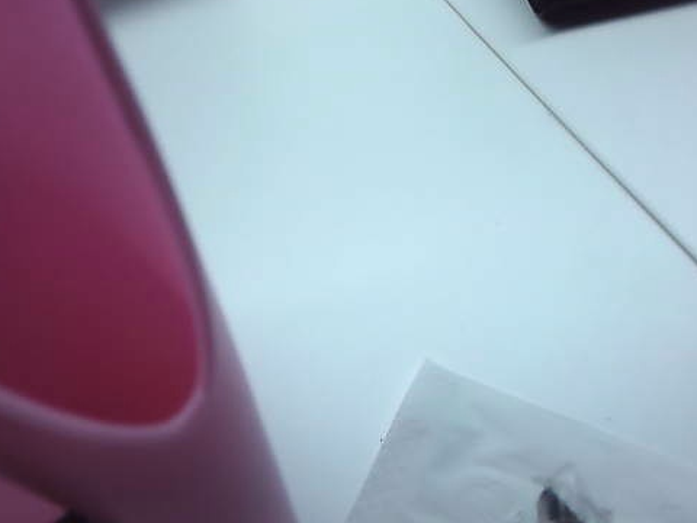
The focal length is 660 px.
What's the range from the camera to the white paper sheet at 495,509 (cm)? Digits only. 20
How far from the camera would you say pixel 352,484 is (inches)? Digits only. 8
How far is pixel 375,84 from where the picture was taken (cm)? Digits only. 34
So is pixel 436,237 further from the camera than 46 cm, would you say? no
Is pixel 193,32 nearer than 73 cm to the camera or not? yes
